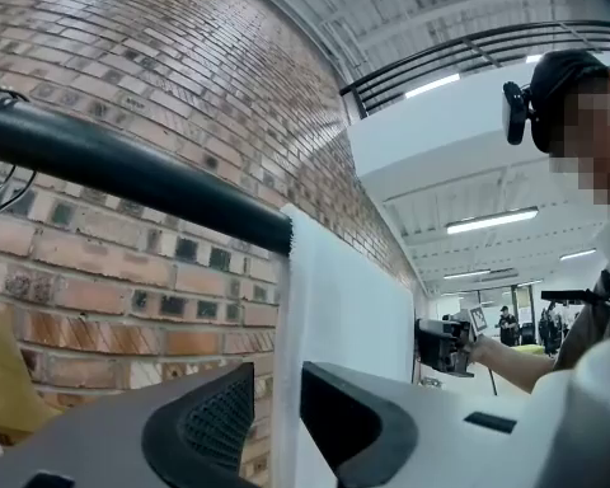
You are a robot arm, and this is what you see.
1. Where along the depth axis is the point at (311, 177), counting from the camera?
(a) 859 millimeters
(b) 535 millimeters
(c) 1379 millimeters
(a)
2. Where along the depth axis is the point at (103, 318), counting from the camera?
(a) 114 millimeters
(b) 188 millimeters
(b)
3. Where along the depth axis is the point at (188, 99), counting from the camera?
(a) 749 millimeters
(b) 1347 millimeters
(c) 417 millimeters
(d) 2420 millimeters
(c)
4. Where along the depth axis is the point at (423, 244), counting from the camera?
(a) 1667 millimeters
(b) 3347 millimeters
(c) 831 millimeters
(b)
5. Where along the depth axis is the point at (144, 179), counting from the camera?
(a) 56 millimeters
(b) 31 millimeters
(a)
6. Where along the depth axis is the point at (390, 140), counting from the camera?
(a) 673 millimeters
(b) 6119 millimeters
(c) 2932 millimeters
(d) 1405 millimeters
(d)
